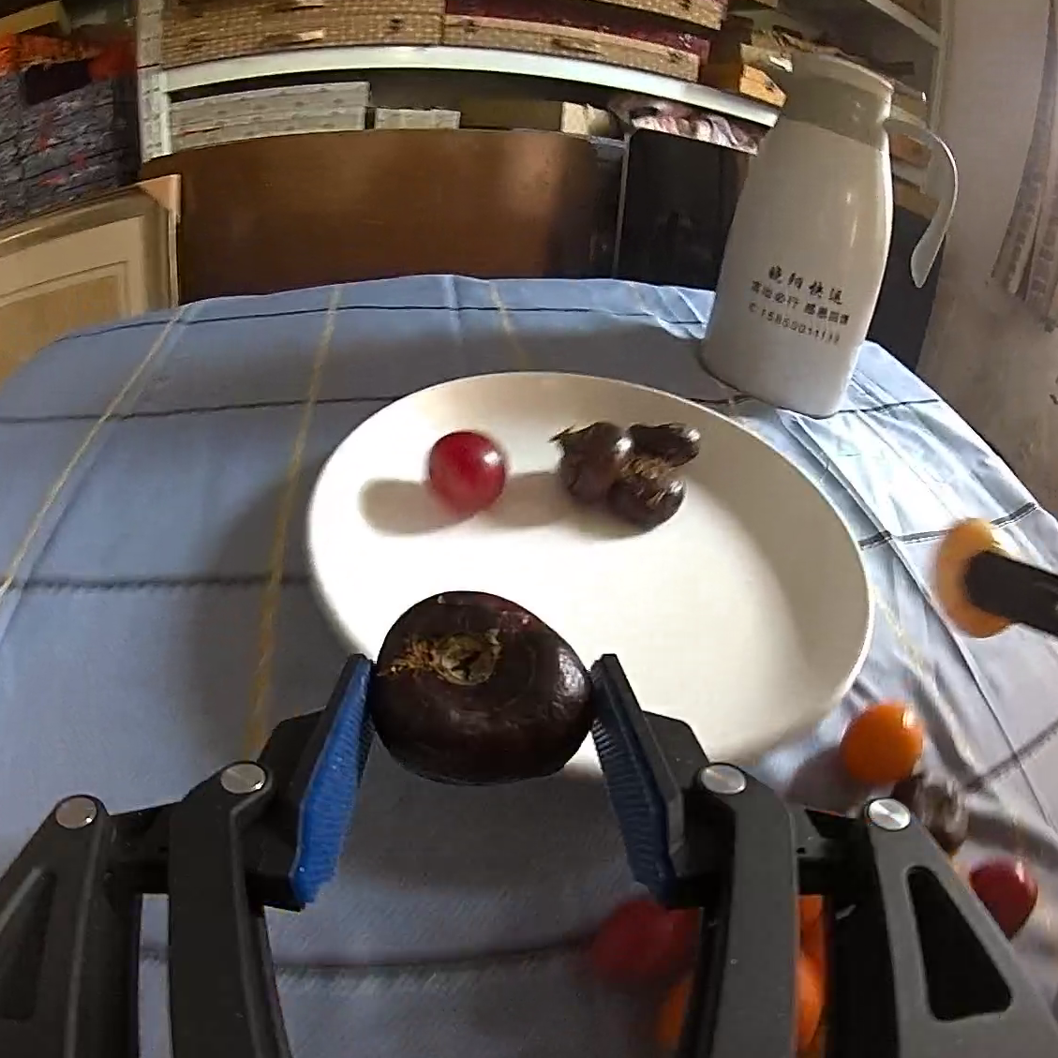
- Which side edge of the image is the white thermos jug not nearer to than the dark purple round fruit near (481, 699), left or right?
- left
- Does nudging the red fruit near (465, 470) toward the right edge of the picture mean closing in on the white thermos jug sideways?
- yes
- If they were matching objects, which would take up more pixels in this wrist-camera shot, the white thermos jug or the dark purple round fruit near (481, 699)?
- the dark purple round fruit
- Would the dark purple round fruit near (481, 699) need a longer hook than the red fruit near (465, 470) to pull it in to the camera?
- no
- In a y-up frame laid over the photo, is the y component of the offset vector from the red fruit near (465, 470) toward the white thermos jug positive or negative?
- positive
